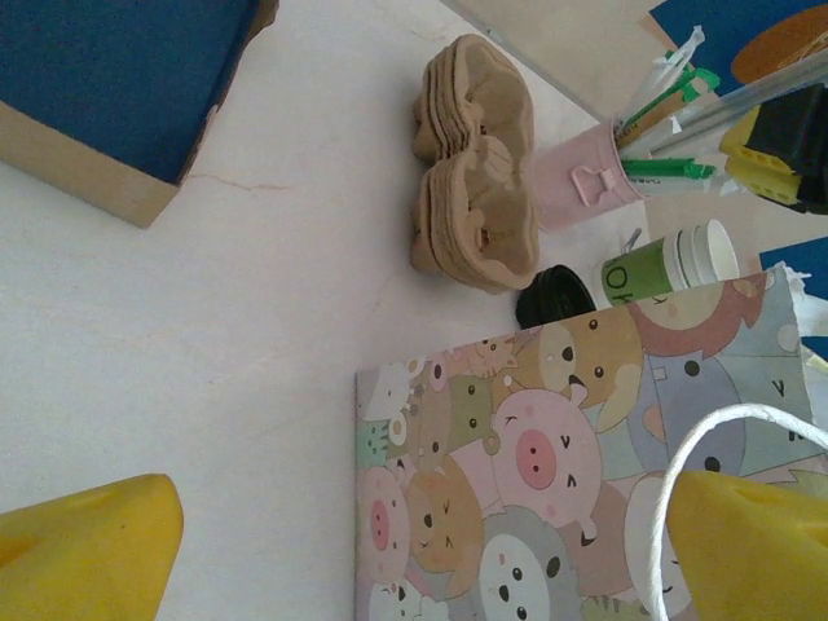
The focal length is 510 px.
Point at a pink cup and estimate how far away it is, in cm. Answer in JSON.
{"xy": [576, 180], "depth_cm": 51.8}
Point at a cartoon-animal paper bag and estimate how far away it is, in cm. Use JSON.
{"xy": [515, 453], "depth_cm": 24.6}
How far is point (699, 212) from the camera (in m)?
0.82
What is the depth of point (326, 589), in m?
0.32
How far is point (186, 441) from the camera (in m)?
0.28
